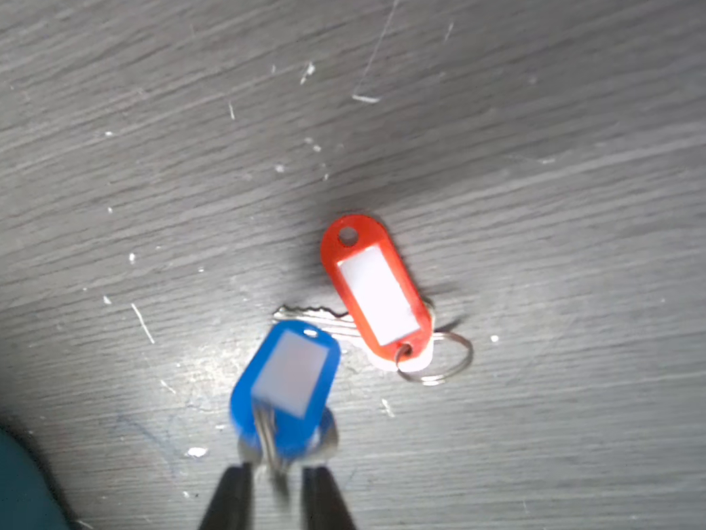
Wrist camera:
[request] How far to go forward till I'm level with the red-tagged key near (357, 251)? I need it in cm. Return JSON.
[reply] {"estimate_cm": 6}
[request] For alignment with the red-tagged key near (357, 251), what lateral step should the arm take? I need it in cm. Return JSON. Count right as positive.
[reply] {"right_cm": 2}
